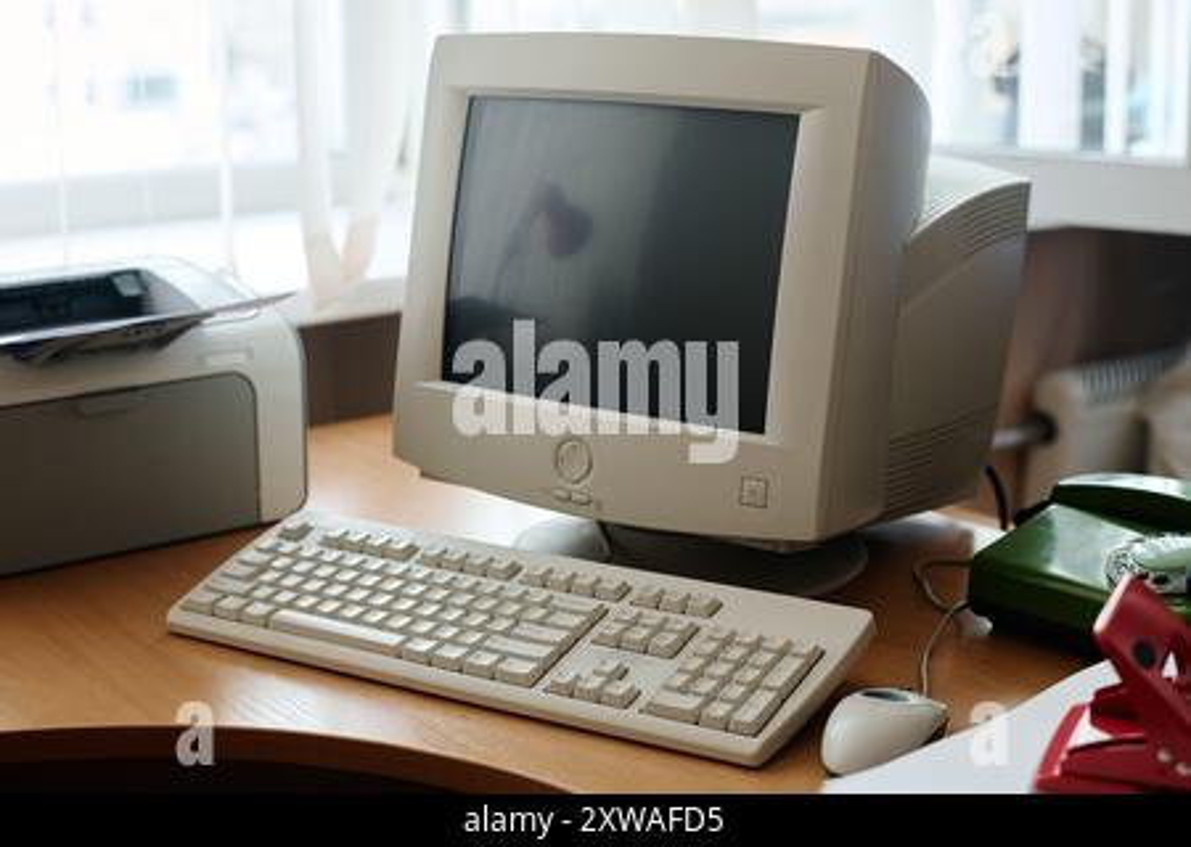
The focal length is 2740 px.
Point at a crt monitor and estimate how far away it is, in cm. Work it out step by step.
Location: (702, 284)
Edge pixels: (416, 231), (1004, 342)
Size in the image = √((1004 - 416)² + (342 - 231)²) = 598 px
True size ≈ 43.3 cm
Depth = focal length × true size / size in the image = 2740 × 43.3 / 598 = 198.4 cm
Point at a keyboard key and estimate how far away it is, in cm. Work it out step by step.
Location: (334, 631)
Edge pixels: (271, 618), (398, 644)
Size in the image = √((398 - 271)² + (644 - 618)²) = 130 px
True size ≈ 8.8 cm
Depth = focal length × true size / size in the image = 2740 × 8.8 / 130 = 185.5 cm
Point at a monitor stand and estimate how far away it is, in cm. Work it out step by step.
Location: (702, 557)
Edge pixels: (520, 535), (858, 573)
Size in the image = √((858 - 520)² + (573 - 535)²) = 340 px
True size ≈ 25.3 cm
Depth = focal length × true size / size in the image = 2740 × 25.3 / 340 = 203.9 cm
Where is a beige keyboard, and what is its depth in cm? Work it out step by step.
Location: (535, 631)
Edge pixels: (202, 583), (837, 684)
Size in the image = √((837 - 202)² + (684 - 583)²) = 643 px
True size ≈ 43.2 cm
Depth = focal length × true size / size in the image = 2740 × 43.2 / 643 = 184.1 cm
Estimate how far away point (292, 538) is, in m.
1.992
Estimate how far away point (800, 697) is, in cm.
175.0
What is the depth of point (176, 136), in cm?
242.4
